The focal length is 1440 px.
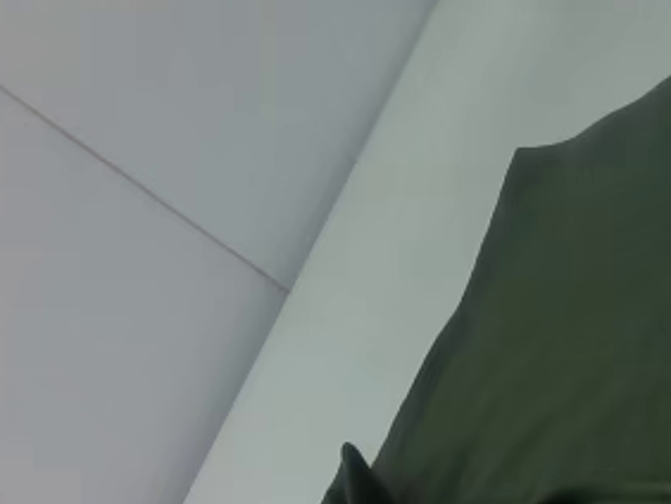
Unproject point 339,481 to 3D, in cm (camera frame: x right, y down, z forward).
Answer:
(0.2, 10.9, 68.6)

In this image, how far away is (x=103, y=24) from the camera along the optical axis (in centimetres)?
113.7

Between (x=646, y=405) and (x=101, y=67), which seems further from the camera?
(x=101, y=67)

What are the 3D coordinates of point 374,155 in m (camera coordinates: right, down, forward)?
(0.031, -0.077, 1.149)

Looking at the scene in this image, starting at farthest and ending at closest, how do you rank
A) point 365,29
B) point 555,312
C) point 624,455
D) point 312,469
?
point 365,29 > point 312,469 > point 555,312 > point 624,455

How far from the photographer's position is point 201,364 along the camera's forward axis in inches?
42.61

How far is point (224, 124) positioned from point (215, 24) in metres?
0.087

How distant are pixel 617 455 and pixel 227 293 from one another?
61.7 centimetres

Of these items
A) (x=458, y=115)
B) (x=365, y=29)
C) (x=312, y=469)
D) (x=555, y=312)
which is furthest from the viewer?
(x=365, y=29)

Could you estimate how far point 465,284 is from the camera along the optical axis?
784 mm

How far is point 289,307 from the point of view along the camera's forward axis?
42.80 inches

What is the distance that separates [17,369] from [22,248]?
8.8 cm

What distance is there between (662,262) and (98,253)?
0.573m

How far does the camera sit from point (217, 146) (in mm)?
1151

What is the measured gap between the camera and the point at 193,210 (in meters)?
1.121

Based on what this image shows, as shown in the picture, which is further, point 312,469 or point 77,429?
point 77,429

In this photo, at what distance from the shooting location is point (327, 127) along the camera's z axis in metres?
1.207

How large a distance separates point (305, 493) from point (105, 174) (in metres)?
0.384

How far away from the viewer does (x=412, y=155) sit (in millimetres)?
1049

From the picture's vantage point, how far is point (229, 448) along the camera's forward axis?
0.988 metres

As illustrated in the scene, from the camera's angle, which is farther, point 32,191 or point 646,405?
point 32,191

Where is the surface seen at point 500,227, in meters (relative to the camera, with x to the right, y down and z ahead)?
(0.090, -0.014, 0.785)
